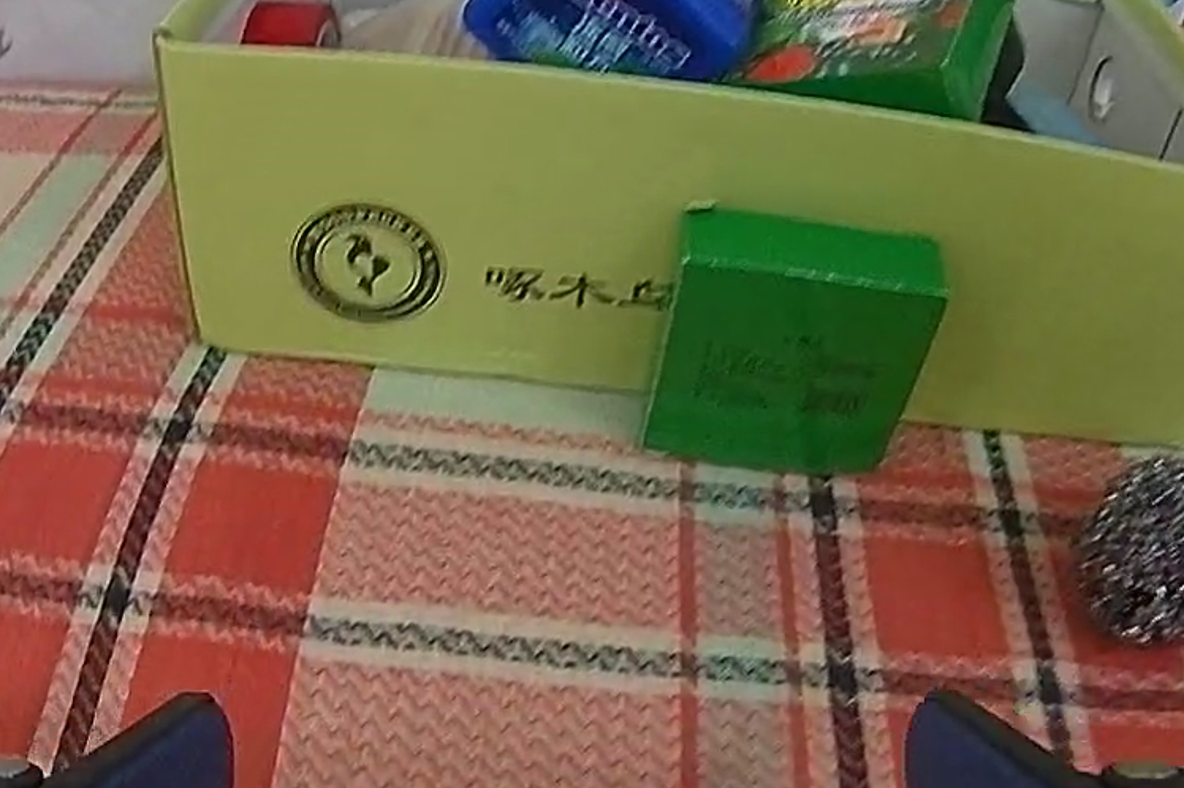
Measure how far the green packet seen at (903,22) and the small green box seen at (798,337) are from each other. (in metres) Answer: Around 0.078 metres.
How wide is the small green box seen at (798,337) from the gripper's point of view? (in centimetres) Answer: 6.0 centimetres or so.
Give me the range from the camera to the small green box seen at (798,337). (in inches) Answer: 10.0 inches.
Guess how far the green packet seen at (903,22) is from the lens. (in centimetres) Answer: Approximately 25.3 centimetres.
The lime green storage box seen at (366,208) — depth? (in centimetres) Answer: The depth is 26.0 centimetres.
